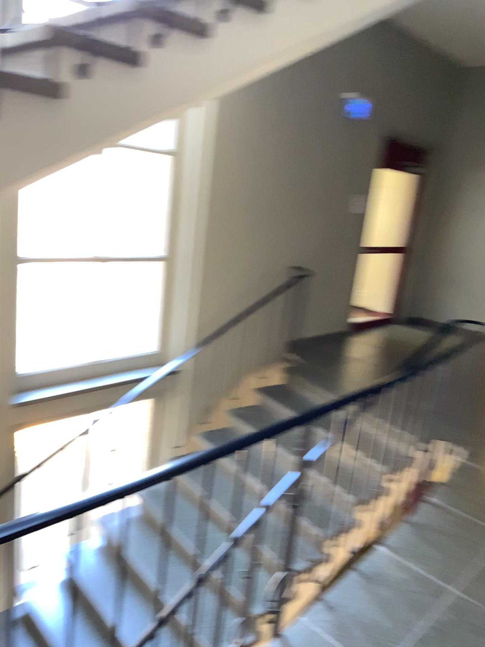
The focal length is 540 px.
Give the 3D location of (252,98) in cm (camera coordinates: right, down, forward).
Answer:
(9, -185, 456)

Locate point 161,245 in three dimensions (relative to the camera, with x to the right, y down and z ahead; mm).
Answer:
(-678, -604, 4566)

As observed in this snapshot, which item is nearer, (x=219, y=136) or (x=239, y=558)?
(x=239, y=558)

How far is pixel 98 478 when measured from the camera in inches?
182

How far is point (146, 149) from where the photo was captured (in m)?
4.22

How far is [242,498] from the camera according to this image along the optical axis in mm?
4207

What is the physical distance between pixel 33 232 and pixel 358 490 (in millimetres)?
2854

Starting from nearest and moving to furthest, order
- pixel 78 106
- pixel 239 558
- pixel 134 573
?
pixel 78 106 < pixel 239 558 < pixel 134 573

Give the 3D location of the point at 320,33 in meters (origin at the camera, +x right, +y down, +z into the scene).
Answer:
(0.35, -1.23, 2.34)

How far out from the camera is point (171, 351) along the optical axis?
489 cm

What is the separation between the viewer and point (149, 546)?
4.03 m

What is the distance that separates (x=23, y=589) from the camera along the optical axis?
4.19 meters

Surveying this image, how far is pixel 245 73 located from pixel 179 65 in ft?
1.02

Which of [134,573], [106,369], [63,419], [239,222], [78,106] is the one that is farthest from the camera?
[239,222]

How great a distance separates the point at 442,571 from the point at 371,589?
0.41m

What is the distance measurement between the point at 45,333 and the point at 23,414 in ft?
1.94

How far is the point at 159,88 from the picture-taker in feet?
6.31

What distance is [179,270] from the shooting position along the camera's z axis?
4742mm

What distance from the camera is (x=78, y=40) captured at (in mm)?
1770

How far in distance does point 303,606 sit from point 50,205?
294 centimetres

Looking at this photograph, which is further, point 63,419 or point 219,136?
point 219,136

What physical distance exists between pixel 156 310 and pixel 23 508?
1.88 m

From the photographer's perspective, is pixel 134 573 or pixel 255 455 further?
pixel 255 455
